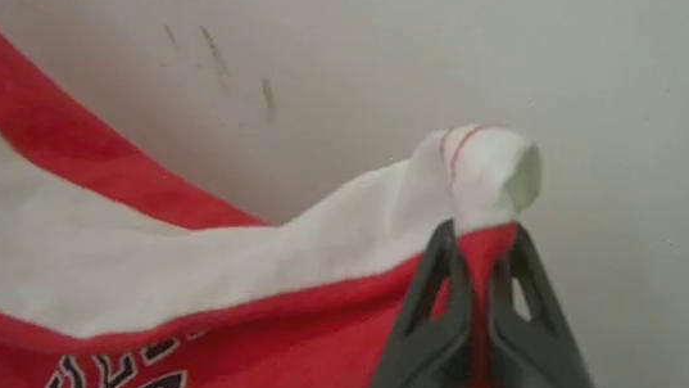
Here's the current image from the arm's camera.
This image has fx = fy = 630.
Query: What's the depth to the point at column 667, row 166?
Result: 6.5 in
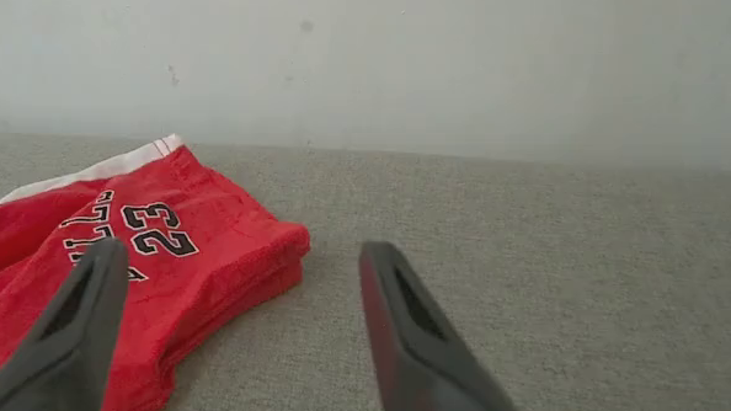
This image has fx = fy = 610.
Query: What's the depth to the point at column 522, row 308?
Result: 11.5 in
